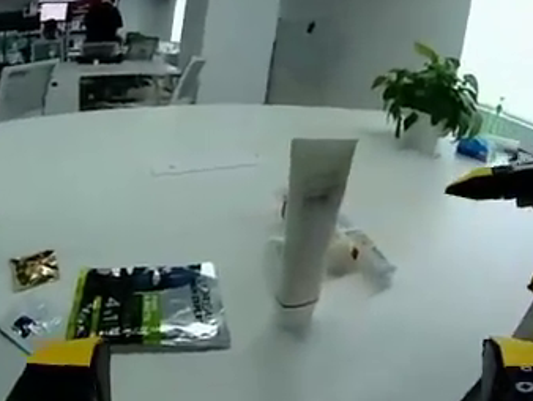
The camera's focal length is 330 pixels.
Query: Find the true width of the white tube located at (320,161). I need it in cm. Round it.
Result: Just about 4cm.
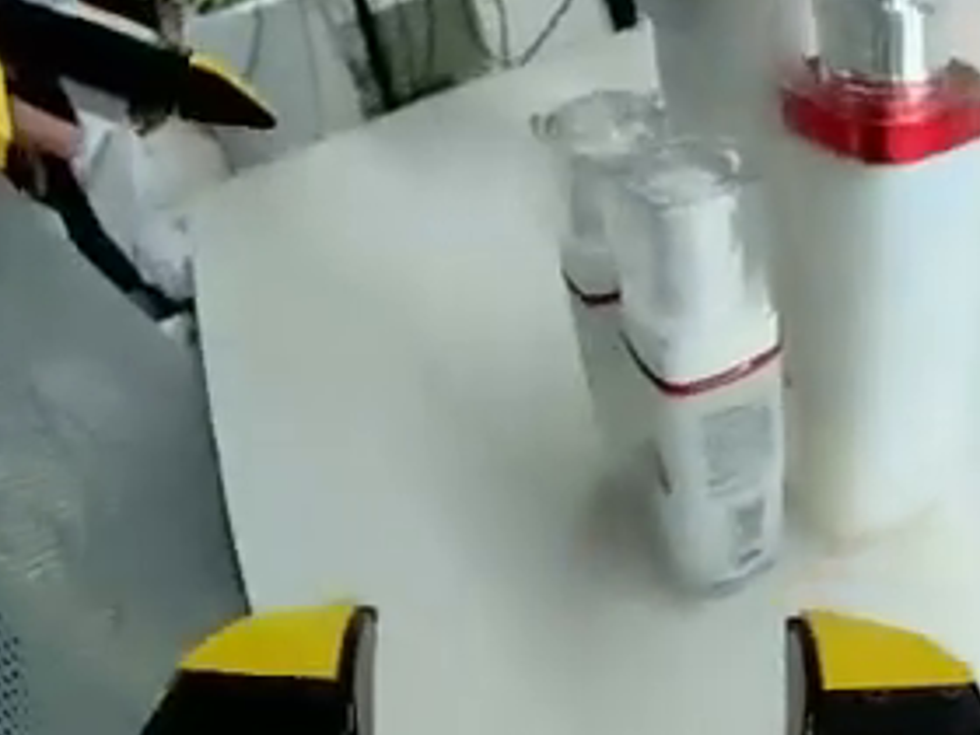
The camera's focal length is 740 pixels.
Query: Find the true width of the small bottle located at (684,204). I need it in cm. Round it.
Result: Just about 3cm.
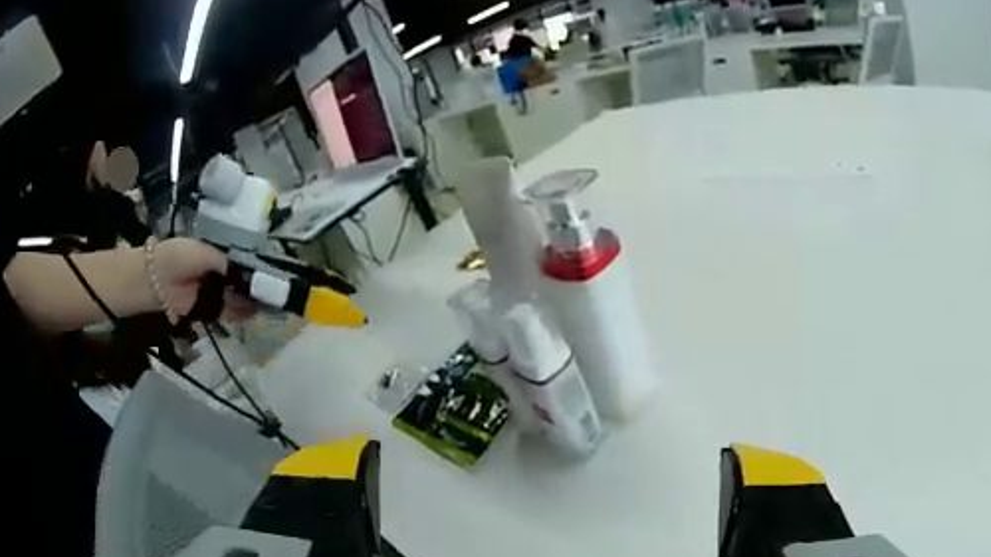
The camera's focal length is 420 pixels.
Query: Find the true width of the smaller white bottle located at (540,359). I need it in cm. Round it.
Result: Just about 3cm.
